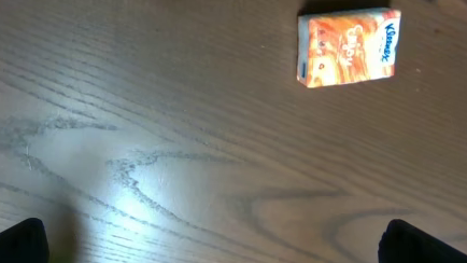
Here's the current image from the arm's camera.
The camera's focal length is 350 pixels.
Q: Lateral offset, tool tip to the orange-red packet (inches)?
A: Roughly 4.0 inches right for the orange-red packet.
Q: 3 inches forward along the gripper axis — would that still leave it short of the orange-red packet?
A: yes
